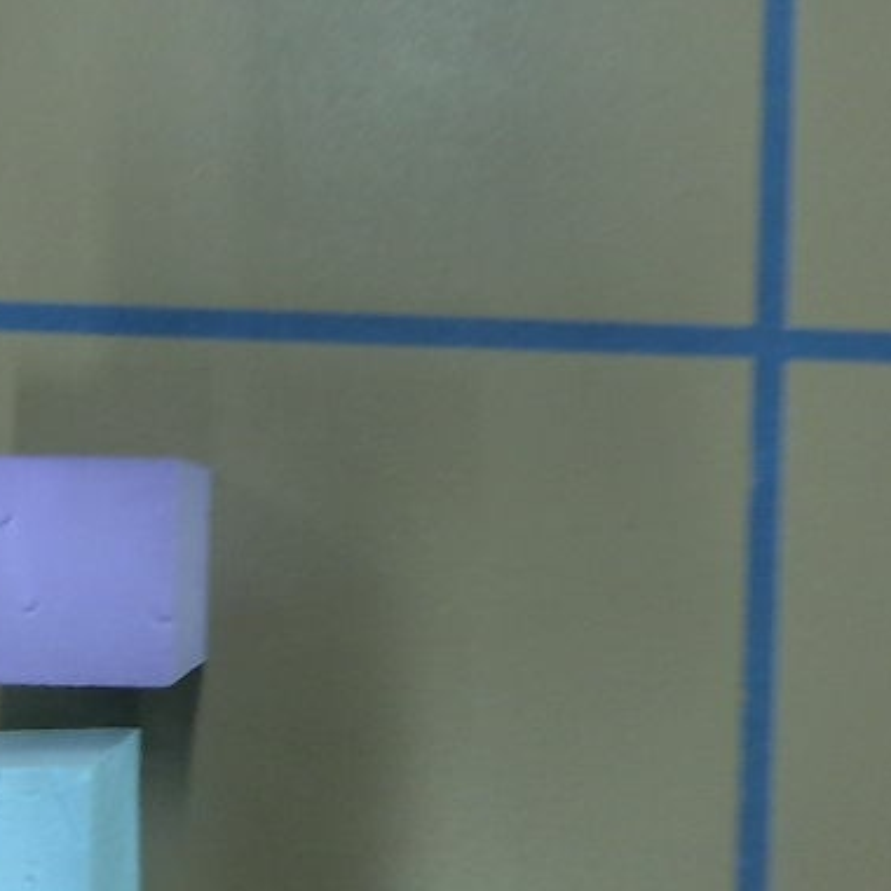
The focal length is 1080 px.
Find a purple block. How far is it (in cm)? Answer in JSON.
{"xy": [80, 554], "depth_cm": 28.9}
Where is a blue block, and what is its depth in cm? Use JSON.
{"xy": [3, 831], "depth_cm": 28.0}
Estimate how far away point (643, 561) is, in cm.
34.1
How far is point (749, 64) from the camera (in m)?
0.353
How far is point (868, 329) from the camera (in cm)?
34.4
